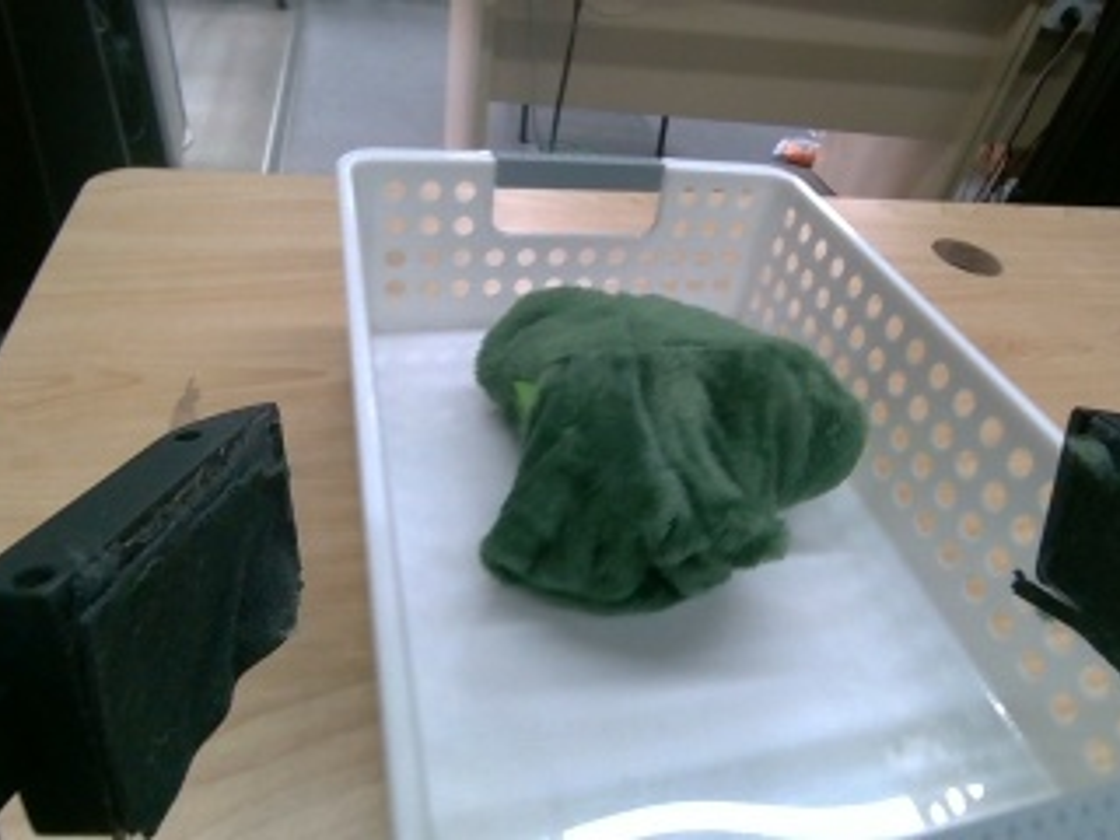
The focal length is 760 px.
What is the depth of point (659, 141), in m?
2.311
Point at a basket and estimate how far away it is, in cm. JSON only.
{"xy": [929, 421], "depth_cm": 28.2}
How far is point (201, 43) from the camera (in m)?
2.519
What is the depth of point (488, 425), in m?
0.319
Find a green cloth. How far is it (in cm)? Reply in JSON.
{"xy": [670, 449], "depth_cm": 22.9}
